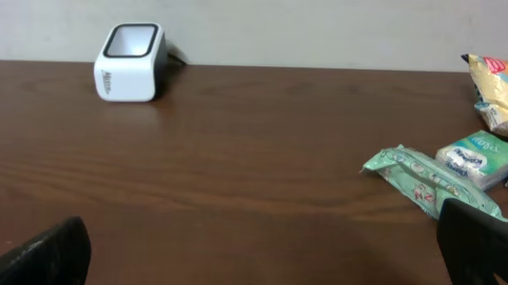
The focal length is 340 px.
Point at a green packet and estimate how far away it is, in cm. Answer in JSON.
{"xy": [424, 180], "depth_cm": 30.1}
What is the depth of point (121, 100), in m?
0.501
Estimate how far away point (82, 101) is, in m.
0.511
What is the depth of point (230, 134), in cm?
43.0
